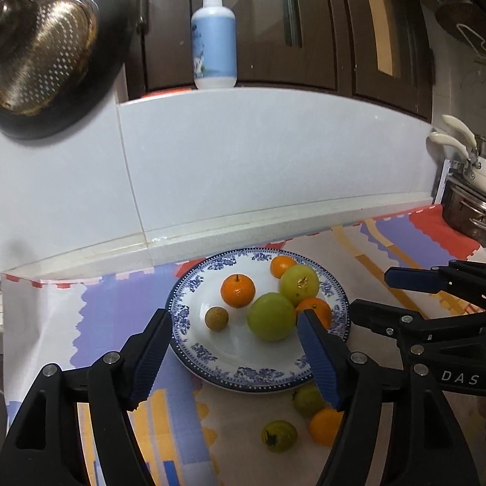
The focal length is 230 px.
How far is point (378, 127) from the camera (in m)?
0.322
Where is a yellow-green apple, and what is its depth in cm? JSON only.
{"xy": [299, 284], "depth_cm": 24.7}
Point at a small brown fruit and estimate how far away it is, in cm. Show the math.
Position in the image: (216, 318)
Endpoints: (216, 306), (216, 331)
Apparent size = 331 − 306 = 25 px
True size ≈ 2.7 cm
Distance = focal length × true size / apparent size = 230 × 2.7 / 25 = 24.8 cm
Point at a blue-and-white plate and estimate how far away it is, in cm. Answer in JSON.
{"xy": [200, 353], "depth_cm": 21.7}
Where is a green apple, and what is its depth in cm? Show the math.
Position in the image: (271, 316)
Endpoints: (255, 334), (289, 300)
Apparent size = √((289 − 255)² + (334 − 300)²) = 48 px
True size ≈ 4.8 cm
Distance = focal length × true size / apparent size = 230 × 4.8 / 48 = 23.0 cm
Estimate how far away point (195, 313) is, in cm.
26.6
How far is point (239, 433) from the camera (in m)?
0.156
